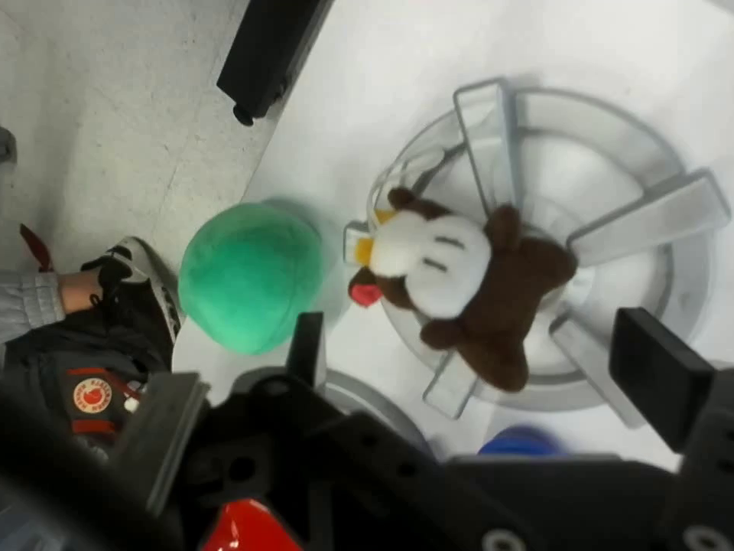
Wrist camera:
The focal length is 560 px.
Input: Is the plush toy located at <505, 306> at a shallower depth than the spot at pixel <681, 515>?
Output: no
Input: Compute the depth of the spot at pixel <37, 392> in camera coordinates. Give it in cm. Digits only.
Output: 100.7
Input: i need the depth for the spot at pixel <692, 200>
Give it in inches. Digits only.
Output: 7.3
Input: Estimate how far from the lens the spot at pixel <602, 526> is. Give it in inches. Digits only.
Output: 3.2
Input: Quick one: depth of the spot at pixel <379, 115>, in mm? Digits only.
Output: 240
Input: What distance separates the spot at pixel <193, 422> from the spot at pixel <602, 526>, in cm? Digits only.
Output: 7.1
